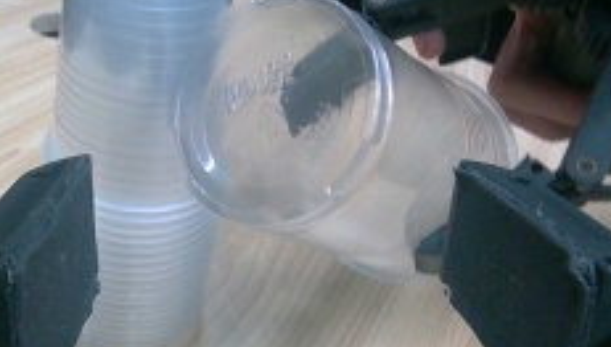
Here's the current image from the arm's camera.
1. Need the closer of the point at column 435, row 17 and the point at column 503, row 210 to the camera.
Weighing the point at column 435, row 17 against the point at column 503, row 210 for camera distance, the nearer is the point at column 503, row 210.
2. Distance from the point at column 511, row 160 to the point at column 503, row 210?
In the real scene, the point at column 503, row 210 and the point at column 511, row 160 are separated by 97 millimetres, point to point.
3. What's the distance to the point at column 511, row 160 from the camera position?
The point at column 511, row 160 is at a depth of 181 millimetres.
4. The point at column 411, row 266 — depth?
In this image, the depth of the point at column 411, row 266 is roughly 168 millimetres.
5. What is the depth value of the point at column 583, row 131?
The camera's distance to the point at column 583, row 131 comes out to 162 millimetres.
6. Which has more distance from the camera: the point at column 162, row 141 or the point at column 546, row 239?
Of the point at column 546, row 239 and the point at column 162, row 141, the more remote from the camera is the point at column 162, row 141.
